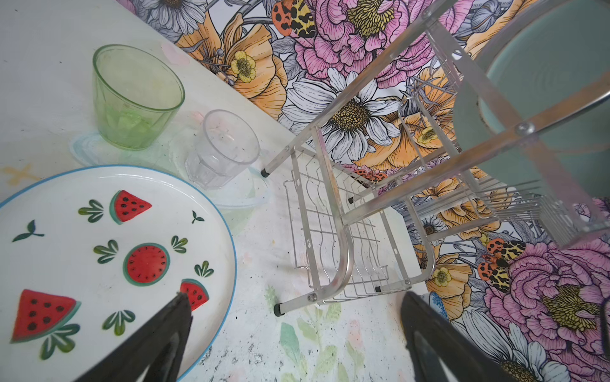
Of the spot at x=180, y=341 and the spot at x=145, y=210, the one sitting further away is the spot at x=145, y=210.
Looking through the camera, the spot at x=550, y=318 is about 56.3 cm away.
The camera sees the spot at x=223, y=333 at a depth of 25.9 cm.
